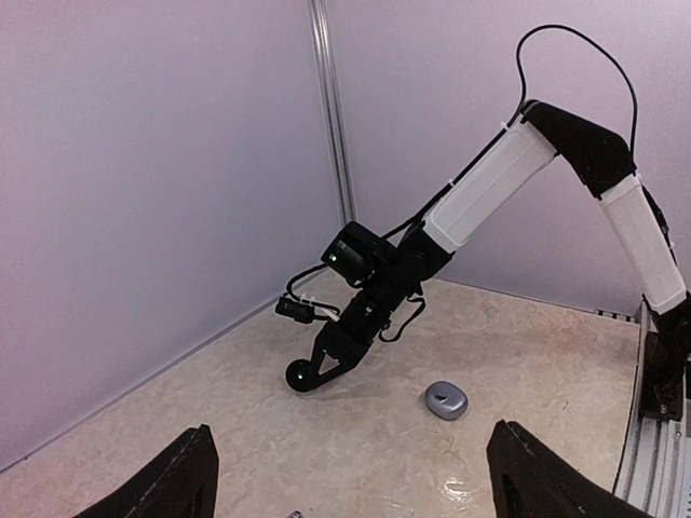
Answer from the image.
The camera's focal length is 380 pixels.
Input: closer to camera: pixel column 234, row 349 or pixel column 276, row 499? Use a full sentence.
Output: Comparing how far pixel column 234, row 349 and pixel column 276, row 499 are from the camera, the nearer is pixel column 276, row 499.
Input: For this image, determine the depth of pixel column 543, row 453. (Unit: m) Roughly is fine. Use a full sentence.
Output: The image puts pixel column 543, row 453 at a depth of 0.07 metres.
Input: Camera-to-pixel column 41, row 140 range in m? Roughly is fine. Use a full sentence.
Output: The camera is separated from pixel column 41, row 140 by 0.43 metres.
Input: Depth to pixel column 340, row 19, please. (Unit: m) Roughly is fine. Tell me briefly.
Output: The scene depth at pixel column 340, row 19 is 0.78 metres.
